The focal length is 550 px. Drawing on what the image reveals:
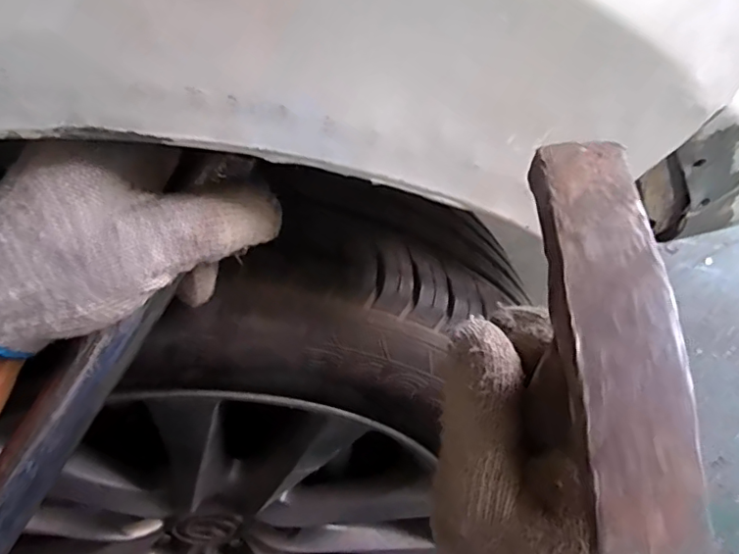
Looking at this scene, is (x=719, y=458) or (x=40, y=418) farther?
(x=719, y=458)

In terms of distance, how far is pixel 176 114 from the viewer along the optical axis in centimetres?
17.8

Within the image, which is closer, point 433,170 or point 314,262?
point 433,170

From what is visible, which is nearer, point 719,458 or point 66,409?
point 66,409

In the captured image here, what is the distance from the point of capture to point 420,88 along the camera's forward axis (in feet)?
0.593

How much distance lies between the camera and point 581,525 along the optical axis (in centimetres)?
16.8

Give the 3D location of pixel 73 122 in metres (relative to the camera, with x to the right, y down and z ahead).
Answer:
(-0.095, -0.050, 0.175)

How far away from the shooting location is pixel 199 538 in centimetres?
49.3

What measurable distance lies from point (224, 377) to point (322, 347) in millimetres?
59

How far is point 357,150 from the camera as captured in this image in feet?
0.632

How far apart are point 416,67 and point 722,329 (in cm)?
95.9

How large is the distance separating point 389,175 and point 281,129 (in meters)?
0.042

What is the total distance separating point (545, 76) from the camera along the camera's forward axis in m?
0.190

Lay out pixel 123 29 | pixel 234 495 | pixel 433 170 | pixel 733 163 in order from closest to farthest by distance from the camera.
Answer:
pixel 123 29 < pixel 433 170 < pixel 733 163 < pixel 234 495

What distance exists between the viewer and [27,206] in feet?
0.626

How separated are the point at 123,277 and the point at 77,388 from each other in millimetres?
75

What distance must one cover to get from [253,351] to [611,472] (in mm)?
211

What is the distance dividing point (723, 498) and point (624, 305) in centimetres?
79.0

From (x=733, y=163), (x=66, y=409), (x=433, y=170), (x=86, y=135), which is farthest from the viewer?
(x=733, y=163)

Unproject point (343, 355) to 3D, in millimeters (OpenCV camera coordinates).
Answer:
(-15, 43, 299)

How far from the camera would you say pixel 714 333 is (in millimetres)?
923

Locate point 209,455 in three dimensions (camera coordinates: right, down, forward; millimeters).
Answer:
(-110, 122, 369)

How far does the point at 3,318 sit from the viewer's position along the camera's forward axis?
19.5 centimetres
